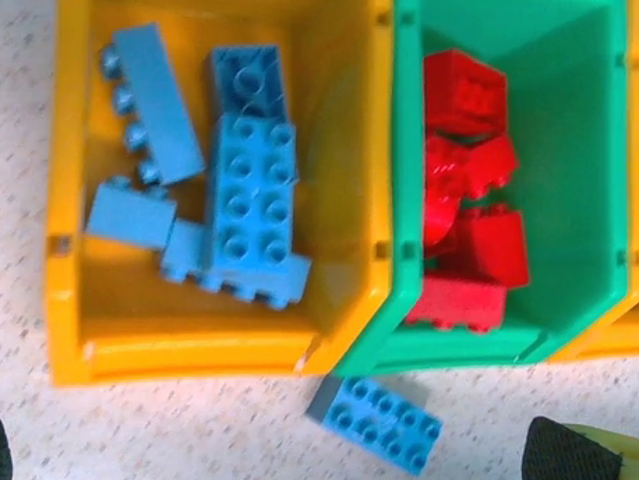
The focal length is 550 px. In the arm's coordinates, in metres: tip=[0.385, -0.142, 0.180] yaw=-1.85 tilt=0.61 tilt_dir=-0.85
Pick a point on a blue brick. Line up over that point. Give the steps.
Blue brick: at (357, 408)
Going straight down, the gripper lands at: (154, 348)
Gap right in the image ≈ 0.102 m
Gap up in the image ≈ -0.036 m
Image right, in the arm's axes = (cos(yaw), sin(yaw)) = (cos(-1.85), sin(-1.85)) = (-0.276, -0.961)
Image up, in the arm's axes = (-sin(yaw), cos(yaw)) = (0.961, -0.276)
Move = gap right * image right + gap up * image up = 0.102 * (-0.276, -0.961) + (-0.036) * (0.961, -0.276) = (-0.063, -0.088) m
Target = tip + move = (0.385, -0.142) + (-0.063, -0.088) = (0.322, -0.230) m
Length of the move = sqrt((-0.063)^2 + (-0.088)^2) = 0.108 m
Lined up before the move (within 0.02 m)? 0.108 >= 0.02, so no
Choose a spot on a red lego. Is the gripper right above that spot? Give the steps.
Red lego: at (465, 94)
Going straight down, the gripper lands at: (154, 348)
Gap right in the image ≈ 0.146 m
Gap up in the image ≈ 0.116 m
Image right, in the arm's axes = (cos(yaw), sin(yaw)) = (cos(-1.85), sin(-1.85)) = (-0.276, -0.961)
Image up, in the arm's axes = (-sin(yaw), cos(yaw)) = (0.961, -0.276)
Move = gap right * image right + gap up * image up = 0.146 * (-0.276, -0.961) + 0.116 * (0.961, -0.276) = (0.071, -0.172) m
Target = tip + move = (0.385, -0.142) + (0.071, -0.172) = (0.456, -0.314) m
Length of the move = sqrt(0.071^2 + (-0.172)^2) = 0.186 m
Lined up (within 0.02 m)? 0.186 >= 0.02, so no
